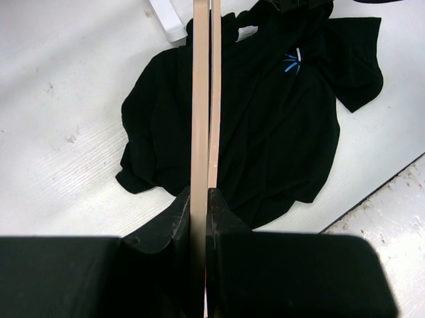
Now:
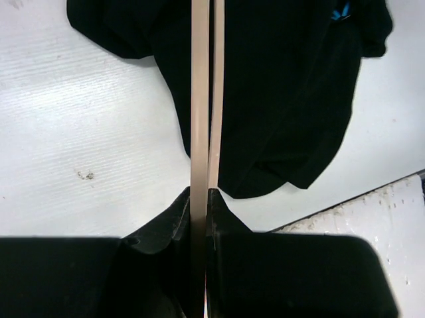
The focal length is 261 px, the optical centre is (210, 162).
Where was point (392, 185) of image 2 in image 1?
[413, 165]
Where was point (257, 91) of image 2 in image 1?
[248, 137]
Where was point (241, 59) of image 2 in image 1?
[226, 119]
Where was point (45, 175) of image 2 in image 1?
hidden
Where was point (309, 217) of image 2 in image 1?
[340, 219]
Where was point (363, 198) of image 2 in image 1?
[388, 185]
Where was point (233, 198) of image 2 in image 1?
[263, 224]
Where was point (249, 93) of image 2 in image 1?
[242, 141]
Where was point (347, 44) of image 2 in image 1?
[309, 72]
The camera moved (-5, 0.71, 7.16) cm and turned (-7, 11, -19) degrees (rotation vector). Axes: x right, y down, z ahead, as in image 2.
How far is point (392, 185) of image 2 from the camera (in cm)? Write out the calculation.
Same point in image 1: (413, 165)
Lens distortion: small
Without the rotation = (413, 165) rotated by (7, -11, 19) degrees = (336, 186)
Shift in x = 336 − 392 = -56 px
Pixels from centre = 336 − 210 = 126 px
Depth = (focal length × move right − pixels from centre × move ahead) ÷ shift = (261 × (-5) − 126 × 7.16) ÷ (-56) = (-1305 − 902.16) ÷ (-56) = -2207.16 ÷ (-56) = 39.4 cm
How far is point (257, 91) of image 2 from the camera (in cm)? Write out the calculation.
Same point in image 1: (248, 137)
Lens distortion: small
Without the rotation = (248, 137) rotated by (7, -11, 19) degrees = (210, 111)
Shift in x = 210 − 257 = -47 px
Pixels from centre = 210 − 210 = 0 px
Depth = (focal length × move right − pixels from centre × move ahead) ÷ shift = (261 × (-5) − 0 × 7.16) ÷ (-47) = (-1305 − 0) ÷ (-47) = -1305 ÷ (-47) = 27.8 cm
